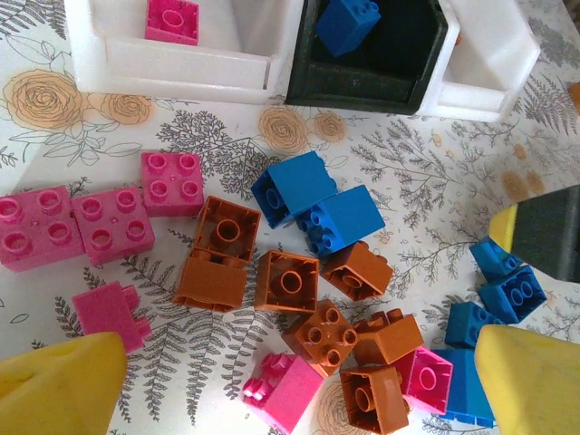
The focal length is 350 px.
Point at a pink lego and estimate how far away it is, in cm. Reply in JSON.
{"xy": [281, 394], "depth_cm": 16.9}
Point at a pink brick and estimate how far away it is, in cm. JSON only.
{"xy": [39, 230], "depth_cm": 15.9}
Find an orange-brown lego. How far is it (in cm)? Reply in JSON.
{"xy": [361, 274], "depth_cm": 21.1}
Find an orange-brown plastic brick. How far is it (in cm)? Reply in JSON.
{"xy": [323, 337], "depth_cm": 19.6}
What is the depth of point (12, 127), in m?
0.187
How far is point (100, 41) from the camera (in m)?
0.174
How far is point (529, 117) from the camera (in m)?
0.428
